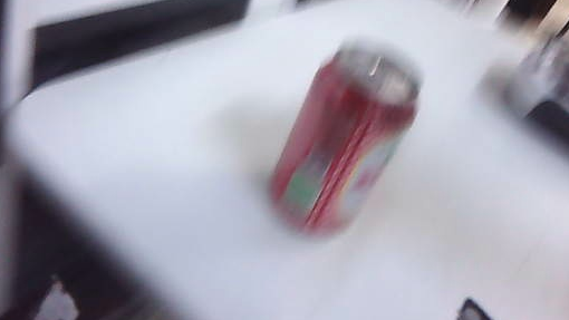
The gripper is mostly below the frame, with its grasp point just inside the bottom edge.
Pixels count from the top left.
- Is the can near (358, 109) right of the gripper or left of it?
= right
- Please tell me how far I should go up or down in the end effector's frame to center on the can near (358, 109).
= 57 mm down
